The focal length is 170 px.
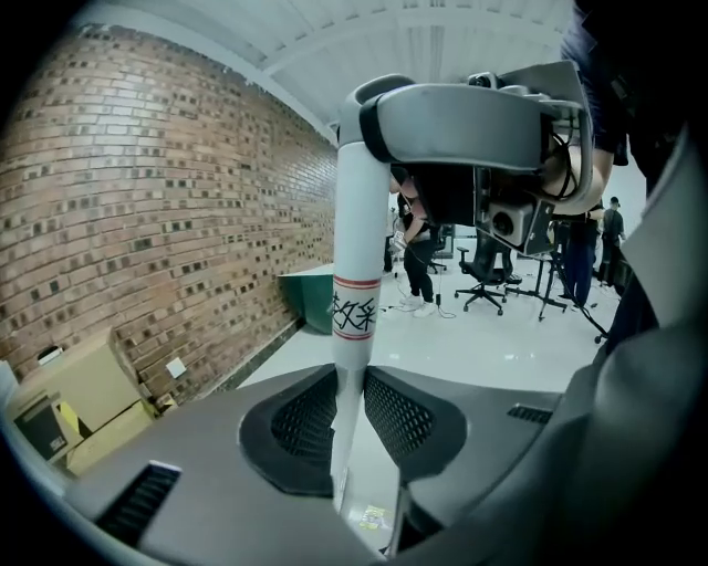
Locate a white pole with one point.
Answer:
[357,276]

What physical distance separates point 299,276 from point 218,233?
60.5 cm

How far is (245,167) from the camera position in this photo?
101.2 centimetres

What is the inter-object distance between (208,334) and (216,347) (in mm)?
105

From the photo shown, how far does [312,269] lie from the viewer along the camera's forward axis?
6.354ft

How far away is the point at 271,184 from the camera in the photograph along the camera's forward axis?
128.5cm

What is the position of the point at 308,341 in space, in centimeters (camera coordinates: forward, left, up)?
(144.4, 36.1, -60.5)

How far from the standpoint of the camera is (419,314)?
164.9 centimetres

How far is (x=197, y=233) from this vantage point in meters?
0.76

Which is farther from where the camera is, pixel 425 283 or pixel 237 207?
pixel 425 283

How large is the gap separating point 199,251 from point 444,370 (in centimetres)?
169.0

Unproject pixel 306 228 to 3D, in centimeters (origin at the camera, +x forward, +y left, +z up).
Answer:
(182.0, 45.8, 52.8)

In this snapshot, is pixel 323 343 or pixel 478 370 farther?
pixel 323 343

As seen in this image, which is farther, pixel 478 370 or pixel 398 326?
pixel 398 326

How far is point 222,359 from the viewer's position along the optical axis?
87.4 cm

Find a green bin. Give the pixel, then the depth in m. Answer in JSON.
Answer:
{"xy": [314, 297], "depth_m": 1.244}

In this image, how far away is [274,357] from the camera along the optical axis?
1239 mm

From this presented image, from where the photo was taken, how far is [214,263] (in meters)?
0.87

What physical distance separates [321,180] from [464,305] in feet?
7.78

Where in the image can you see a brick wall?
(133, 220)
